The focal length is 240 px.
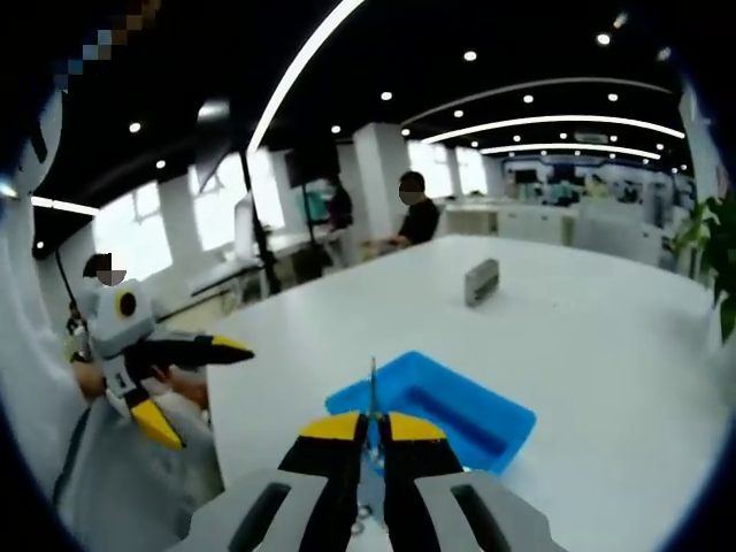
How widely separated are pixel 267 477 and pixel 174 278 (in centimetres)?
447.0

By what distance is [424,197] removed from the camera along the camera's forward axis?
1876 millimetres

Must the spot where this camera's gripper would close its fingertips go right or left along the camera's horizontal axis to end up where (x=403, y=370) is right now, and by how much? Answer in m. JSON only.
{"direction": "right", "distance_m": 0.033}

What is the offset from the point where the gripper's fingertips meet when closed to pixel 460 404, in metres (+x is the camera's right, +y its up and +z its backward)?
(0.090, -0.055, -0.099)

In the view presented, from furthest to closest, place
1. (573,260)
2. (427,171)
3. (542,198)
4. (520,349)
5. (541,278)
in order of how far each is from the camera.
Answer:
1. (427,171)
2. (542,198)
3. (573,260)
4. (541,278)
5. (520,349)

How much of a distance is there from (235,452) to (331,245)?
2.278 m

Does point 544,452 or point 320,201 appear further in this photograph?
point 320,201

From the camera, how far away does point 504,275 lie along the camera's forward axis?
0.580 m

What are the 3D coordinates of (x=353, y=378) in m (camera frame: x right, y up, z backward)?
(-0.025, -0.122, -0.330)

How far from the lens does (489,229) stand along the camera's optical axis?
2.877 m

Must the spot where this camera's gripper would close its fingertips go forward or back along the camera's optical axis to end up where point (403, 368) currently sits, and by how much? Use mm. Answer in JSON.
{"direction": "forward", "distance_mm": 147}

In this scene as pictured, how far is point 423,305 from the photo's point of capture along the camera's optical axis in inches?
19.99

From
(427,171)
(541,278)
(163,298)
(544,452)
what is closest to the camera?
(544,452)

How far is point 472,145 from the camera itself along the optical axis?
5149mm

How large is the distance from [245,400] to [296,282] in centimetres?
244.1

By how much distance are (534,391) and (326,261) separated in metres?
2.309

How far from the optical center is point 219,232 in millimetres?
3366

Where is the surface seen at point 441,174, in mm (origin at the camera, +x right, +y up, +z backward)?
(1627, 2769, -5042)

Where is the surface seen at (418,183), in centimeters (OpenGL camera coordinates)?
(38.1, 89.1, -181.7)

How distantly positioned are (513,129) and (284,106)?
4.613 m

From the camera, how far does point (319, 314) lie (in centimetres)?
55.4

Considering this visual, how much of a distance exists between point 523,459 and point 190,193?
4.541 metres

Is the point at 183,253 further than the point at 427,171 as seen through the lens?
No

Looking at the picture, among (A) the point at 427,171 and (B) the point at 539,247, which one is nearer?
(B) the point at 539,247

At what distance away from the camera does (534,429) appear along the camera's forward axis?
0.185m

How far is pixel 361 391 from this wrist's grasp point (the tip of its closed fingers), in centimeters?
12.7

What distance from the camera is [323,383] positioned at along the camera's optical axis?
0.329 metres
